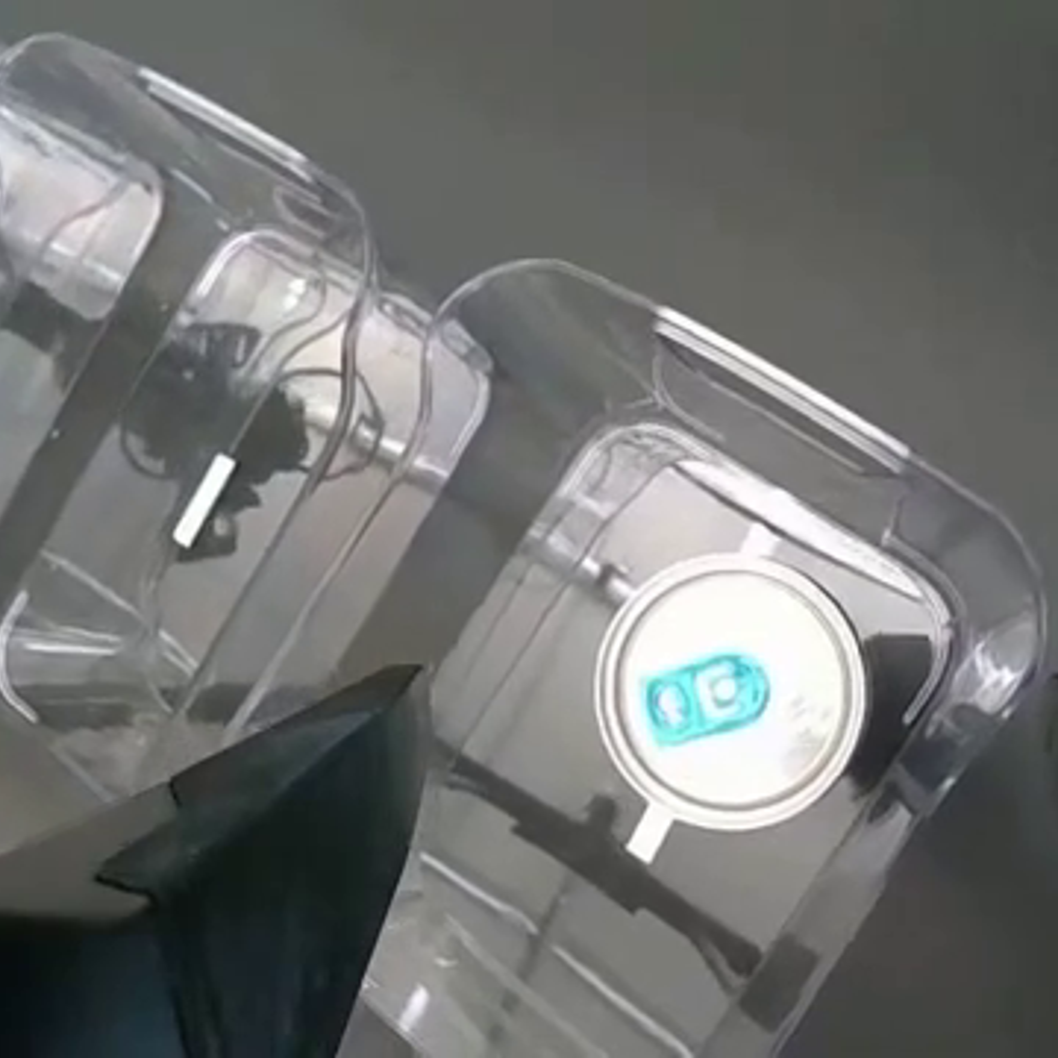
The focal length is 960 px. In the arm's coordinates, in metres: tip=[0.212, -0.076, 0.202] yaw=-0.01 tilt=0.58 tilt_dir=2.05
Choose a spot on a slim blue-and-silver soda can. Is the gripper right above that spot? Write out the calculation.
Slim blue-and-silver soda can: pixel (730, 692)
Going straight down, the gripper lands at: (824, 691)
Offset right in the picture ~ -0.018 m
Offset up in the picture ~ 0.000 m
Picture right, in the arm's axes = (cos(yaw), sin(yaw)) = (cos(-0.01), sin(-0.01)) = (1.000, -0.010)
Picture up, in the arm's axes = (-sin(yaw), cos(yaw)) = (0.010, 1.000)
Move = offset right * picture right + offset up * picture up = -0.018 * (1.000, -0.010) + 0.000 * (0.010, 1.000) = (-0.018, 0.000) m
New position = tip + move = (0.212, -0.076) + (-0.018, 0.000) = (0.194, -0.076) m
Distance to move = sqrt((-0.018)**2 + 0.000**2) = 0.018 m
Lined up (within 0.02 m)? 0.018 < 0.02, so yes
